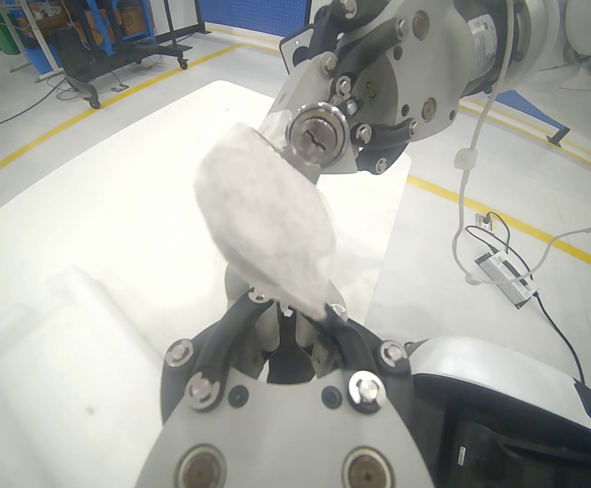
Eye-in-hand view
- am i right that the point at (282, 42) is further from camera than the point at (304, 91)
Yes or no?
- yes
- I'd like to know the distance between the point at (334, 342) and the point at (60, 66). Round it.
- ~360 cm
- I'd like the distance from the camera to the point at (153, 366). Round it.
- ~24 cm
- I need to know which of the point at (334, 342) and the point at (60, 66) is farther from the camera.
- the point at (60, 66)
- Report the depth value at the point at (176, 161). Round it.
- ~43 cm
